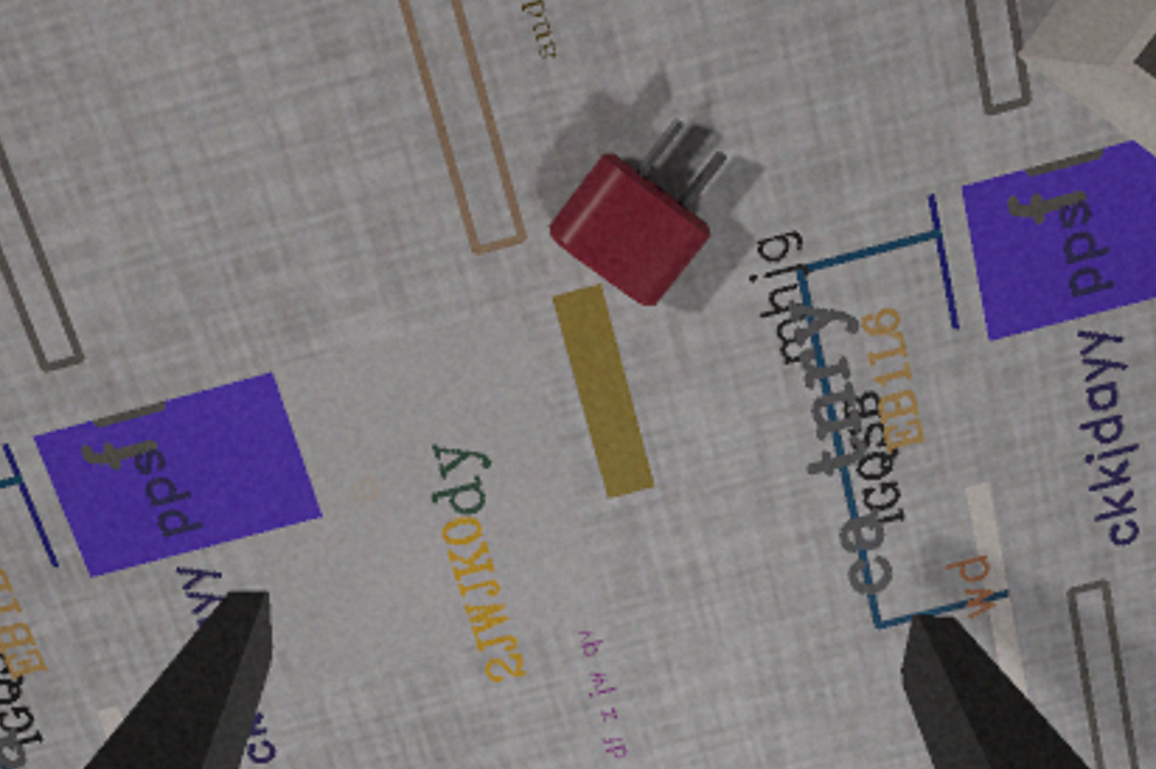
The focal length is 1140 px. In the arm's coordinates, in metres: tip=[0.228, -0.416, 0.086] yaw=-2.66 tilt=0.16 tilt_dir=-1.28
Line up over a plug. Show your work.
Plug: pixel (635, 223)
Where the gripper would land: (548, 334)
Error right in the image ≈ 0.018 m
Error up in the image ≈ 0.031 m
Image right, in the arm's axes = (cos(yaw), sin(yaw)) = (cos(-2.66), sin(-2.66)) = (-0.886, -0.463)
Image up, in the arm's axes = (-sin(yaw), cos(yaw)) = (0.463, -0.886)
Move = error right × image right + error up × image up = 0.018 × (-0.886, -0.463) + 0.031 × (0.463, -0.886) = (-0.002, -0.036) m
Goal = tip + move = (0.228, -0.416) + (-0.002, -0.036) = (0.226, -0.452) m
Length of the move = √((-0.002)² + (-0.036)²) = 0.036 m
Lined up before moving (within 0.02 m)? 0.036 ≥ 0.02, so no
